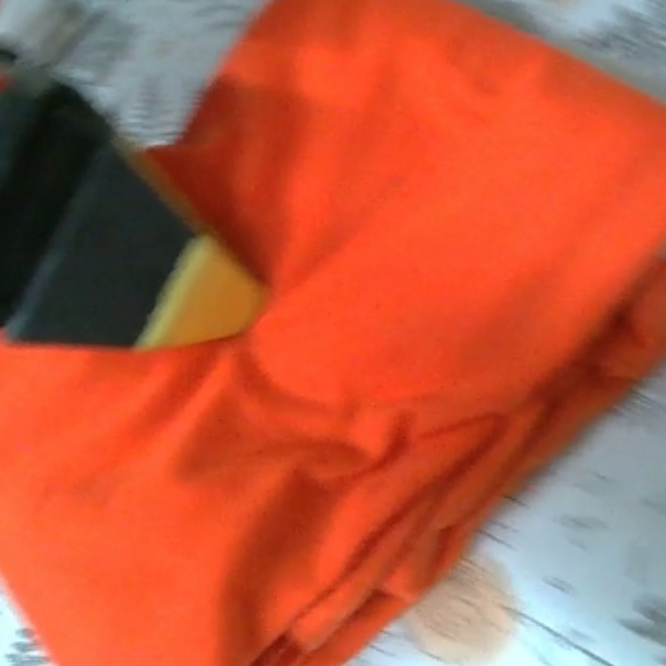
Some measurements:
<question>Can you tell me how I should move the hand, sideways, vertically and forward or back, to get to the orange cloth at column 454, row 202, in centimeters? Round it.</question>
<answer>4 to the right / 1 up / 12 forward</answer>
